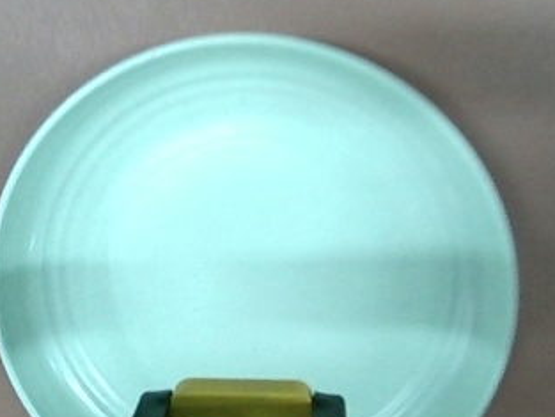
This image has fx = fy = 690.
Which of the yellow I-shaped letter at pixel (242, 403) and the plate at pixel (252, 238) is at the greater distance from the camera?
Answer:
the plate
Estimate the camera's range to the spot at pixel (341, 199). Give it in metres.
Answer:
0.269 metres
I need to know: is the spot at pixel (211, 149) over 0.6 metres from the camera? Write 1 for yes and 0 for no.
Answer:
0
What's the range from the camera to the spot at pixel (29, 96)? Give it in metres.
Answer:
0.271 metres
Report the depth value at the spot at pixel (437, 68). Give it in metres.
Answer:
0.259 metres
Depth to the spot at pixel (330, 105), please. Give it in metres.
Answer:
0.255 metres
